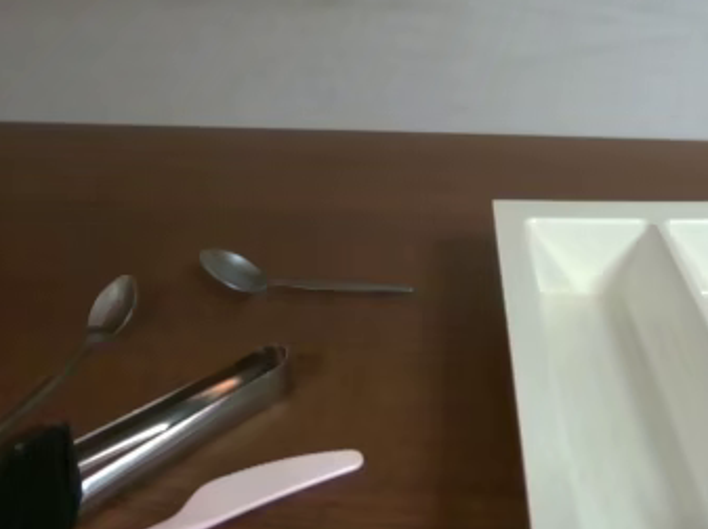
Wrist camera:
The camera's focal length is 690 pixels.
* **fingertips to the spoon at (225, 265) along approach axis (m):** 0.295
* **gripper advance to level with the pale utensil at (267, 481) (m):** 0.144
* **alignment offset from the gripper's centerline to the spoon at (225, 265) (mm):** left by 110 / down by 140
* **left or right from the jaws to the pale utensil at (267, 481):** left
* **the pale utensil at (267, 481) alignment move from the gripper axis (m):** left by 0.058 / down by 0.161
